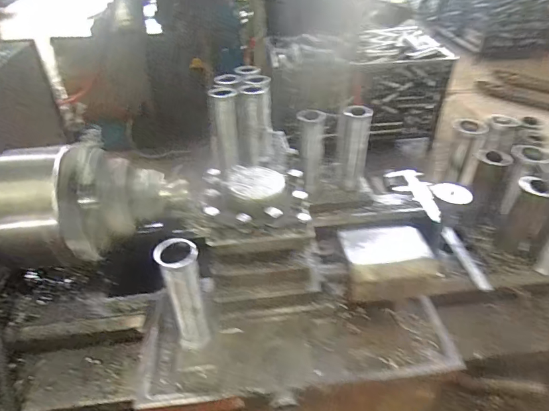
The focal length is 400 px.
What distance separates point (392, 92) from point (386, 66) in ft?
0.561

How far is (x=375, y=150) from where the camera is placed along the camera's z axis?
2554 mm

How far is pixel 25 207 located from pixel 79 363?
28.5 centimetres

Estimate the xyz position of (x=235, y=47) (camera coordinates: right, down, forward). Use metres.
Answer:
(-0.231, -0.925, 2.326)

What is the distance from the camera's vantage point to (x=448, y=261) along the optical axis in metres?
0.772

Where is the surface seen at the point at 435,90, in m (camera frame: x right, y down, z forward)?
(0.955, -0.681, 2.352)

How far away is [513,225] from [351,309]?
39.4 cm

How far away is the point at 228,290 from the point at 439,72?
2.134 meters

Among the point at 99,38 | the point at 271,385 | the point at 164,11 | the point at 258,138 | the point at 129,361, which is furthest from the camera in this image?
the point at 164,11

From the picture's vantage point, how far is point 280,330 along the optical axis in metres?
0.618

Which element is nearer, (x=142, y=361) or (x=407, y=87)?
(x=142, y=361)

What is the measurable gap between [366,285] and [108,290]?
55.2 centimetres

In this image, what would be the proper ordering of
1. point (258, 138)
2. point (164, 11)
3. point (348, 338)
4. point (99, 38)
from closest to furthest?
1. point (348, 338)
2. point (258, 138)
3. point (99, 38)
4. point (164, 11)

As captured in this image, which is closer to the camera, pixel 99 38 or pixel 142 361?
pixel 142 361

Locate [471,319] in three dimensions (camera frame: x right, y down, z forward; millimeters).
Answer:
(431, 250, 868)

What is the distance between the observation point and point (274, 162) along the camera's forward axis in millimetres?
981

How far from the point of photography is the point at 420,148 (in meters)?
2.547

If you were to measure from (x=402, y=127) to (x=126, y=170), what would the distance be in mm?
2127

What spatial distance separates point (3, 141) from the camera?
30.59 inches

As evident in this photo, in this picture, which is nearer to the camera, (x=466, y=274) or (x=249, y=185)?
(x=249, y=185)

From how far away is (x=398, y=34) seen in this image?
240.7 cm

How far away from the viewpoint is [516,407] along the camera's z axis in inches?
34.57

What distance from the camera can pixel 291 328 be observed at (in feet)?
2.037
